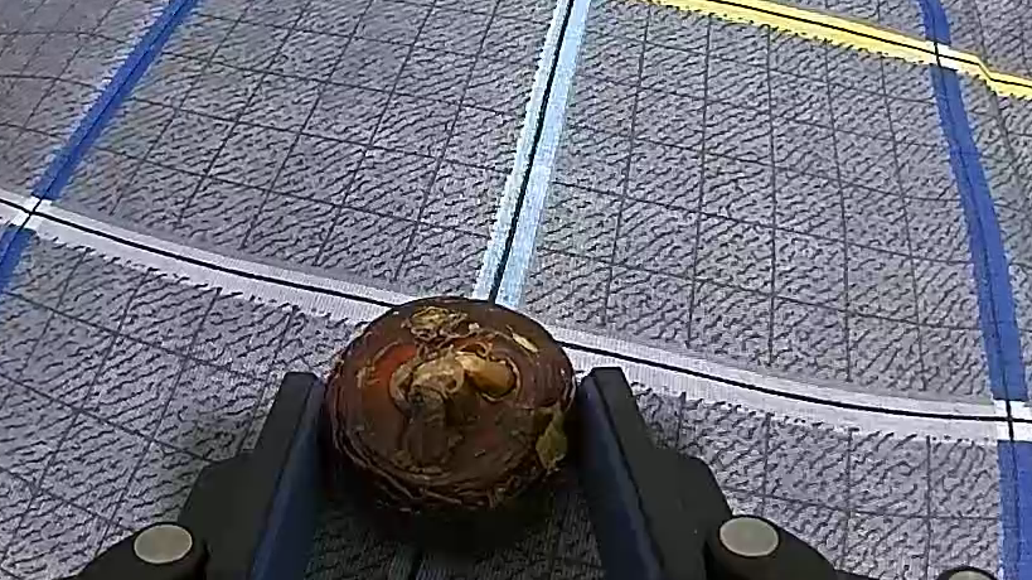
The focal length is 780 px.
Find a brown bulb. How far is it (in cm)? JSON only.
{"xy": [447, 409], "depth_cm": 10.4}
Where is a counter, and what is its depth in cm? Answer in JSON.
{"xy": [708, 93], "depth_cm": 17.4}
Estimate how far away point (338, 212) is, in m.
0.156
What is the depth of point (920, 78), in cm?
17.6
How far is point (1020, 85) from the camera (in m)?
0.176
